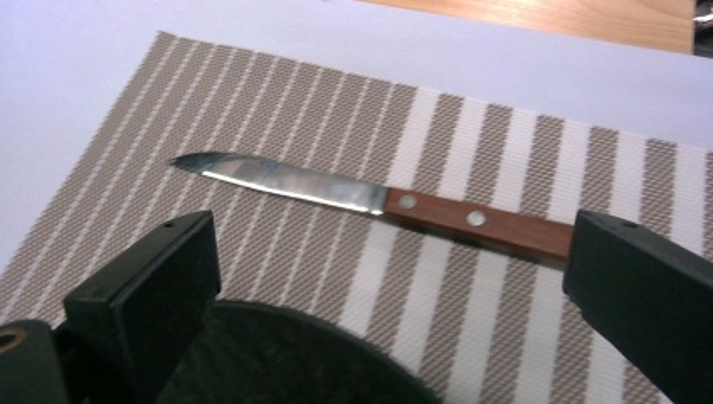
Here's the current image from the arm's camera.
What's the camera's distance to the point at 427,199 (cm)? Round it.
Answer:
I'd say 15 cm.
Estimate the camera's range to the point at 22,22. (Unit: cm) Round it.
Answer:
I'd estimate 22 cm.
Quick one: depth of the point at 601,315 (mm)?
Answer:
It's 82 mm away.
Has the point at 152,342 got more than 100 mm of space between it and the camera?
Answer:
No
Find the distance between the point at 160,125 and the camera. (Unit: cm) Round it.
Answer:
That's 19 cm.
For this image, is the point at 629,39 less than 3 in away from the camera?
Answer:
No
